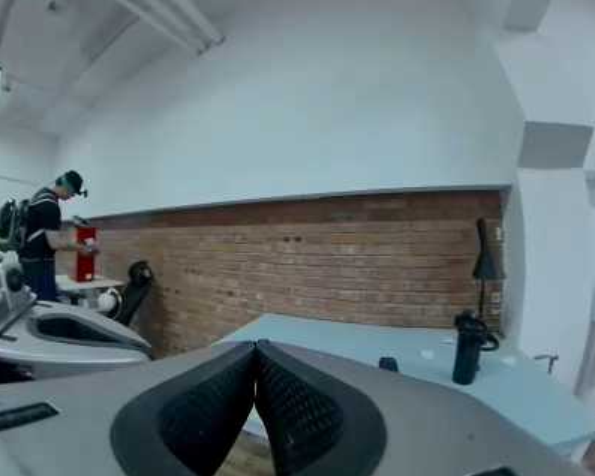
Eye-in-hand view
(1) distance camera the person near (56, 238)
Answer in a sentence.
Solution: The camera's distance to the person near (56, 238) comes out to 117.4 cm.
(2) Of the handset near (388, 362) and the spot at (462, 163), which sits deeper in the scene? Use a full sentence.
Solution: Out of the handset near (388, 362) and the spot at (462, 163), the one further from the camera is the spot at (462, 163).
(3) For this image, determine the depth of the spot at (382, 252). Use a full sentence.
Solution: From the look of it, the spot at (382, 252) is 115.1 cm from the camera.
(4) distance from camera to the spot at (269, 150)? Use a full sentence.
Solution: The camera sees the spot at (269, 150) at a depth of 122.1 cm.
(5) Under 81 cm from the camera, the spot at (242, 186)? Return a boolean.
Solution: False
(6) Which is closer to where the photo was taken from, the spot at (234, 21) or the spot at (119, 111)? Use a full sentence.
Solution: In the comparison between the spot at (234, 21) and the spot at (119, 111), the closer to the camera is the spot at (234, 21).
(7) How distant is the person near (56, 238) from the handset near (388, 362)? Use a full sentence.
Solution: Taking depth into account, the handset near (388, 362) and the person near (56, 238) are 223.1 cm apart.
